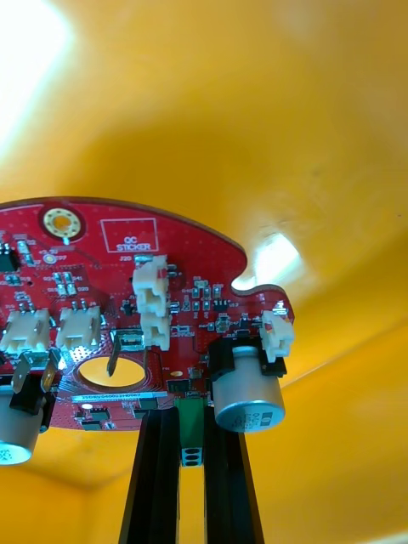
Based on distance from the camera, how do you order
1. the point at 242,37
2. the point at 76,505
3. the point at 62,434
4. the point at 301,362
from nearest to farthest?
the point at 242,37
the point at 301,362
the point at 62,434
the point at 76,505

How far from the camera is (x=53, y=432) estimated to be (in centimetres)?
18.8

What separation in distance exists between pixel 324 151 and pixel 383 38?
0.096 feet

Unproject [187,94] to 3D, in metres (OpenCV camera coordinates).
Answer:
(-0.002, -0.045, 0.088)

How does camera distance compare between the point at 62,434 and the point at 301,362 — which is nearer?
the point at 301,362

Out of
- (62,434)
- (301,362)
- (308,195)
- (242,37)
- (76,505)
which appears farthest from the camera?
(76,505)

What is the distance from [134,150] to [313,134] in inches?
2.03

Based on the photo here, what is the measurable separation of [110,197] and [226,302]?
5.2cm

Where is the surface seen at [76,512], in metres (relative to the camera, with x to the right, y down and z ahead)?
(-0.080, 0.165, 0.219)

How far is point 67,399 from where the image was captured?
10.3 cm

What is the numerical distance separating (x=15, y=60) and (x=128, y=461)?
8.57 inches

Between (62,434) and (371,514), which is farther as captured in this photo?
(62,434)

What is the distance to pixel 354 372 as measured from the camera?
149mm

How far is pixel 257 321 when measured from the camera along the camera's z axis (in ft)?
0.28

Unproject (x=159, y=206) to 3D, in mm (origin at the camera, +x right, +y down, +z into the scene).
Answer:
(-12, -18, 107)

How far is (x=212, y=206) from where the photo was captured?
10.8cm

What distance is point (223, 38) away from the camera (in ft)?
0.27

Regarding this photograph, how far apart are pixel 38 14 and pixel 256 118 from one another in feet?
0.19

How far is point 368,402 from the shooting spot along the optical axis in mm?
138

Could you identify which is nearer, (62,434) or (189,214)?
(189,214)

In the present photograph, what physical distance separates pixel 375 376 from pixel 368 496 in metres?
0.04

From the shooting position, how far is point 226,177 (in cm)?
10.2

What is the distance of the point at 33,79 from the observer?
3.30 inches
